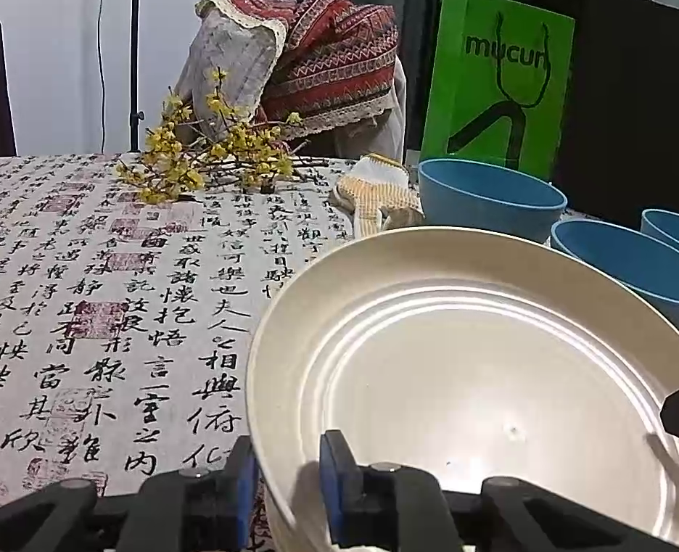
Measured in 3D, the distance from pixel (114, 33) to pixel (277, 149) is 1397 mm.
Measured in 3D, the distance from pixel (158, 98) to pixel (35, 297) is 1627 mm.
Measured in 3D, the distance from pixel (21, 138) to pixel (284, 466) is 1540 mm.
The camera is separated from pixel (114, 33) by 1634 mm.
